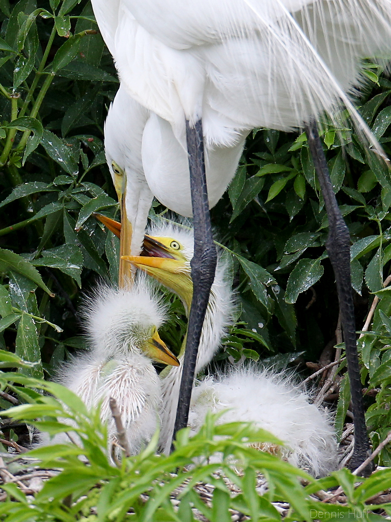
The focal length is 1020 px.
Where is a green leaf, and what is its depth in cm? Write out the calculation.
Location: (28, 346)
Opposite edges: (23, 313), (34, 376)
Apparent size = sqrt((34 - 23)^2 + (376 - 313)^2) = 64 px
Real size: about 5.7 cm
Distance = focal length * real size / apparent size = 1020 * 5.7 / 64 = 90.8 cm
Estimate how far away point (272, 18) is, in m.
0.747
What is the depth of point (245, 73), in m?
0.792
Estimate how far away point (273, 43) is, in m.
0.762
